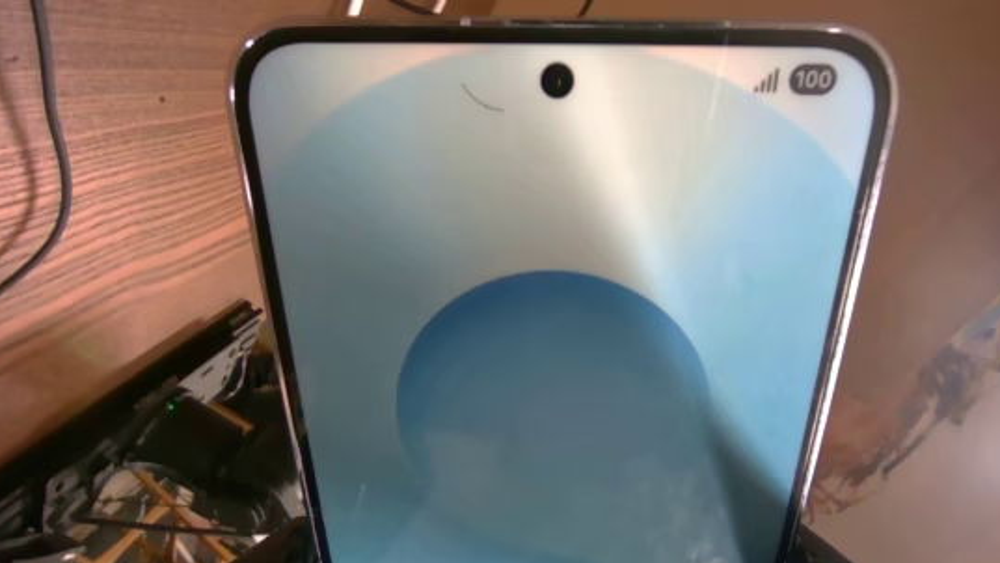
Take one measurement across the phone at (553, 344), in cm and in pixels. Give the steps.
True span ≈ 7.1 cm
Opposite edges: (278, 344), (840, 344)
Span in pixels = 840 - 278 = 562 px
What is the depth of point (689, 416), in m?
0.080
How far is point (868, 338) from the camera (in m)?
0.862
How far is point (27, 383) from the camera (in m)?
0.356
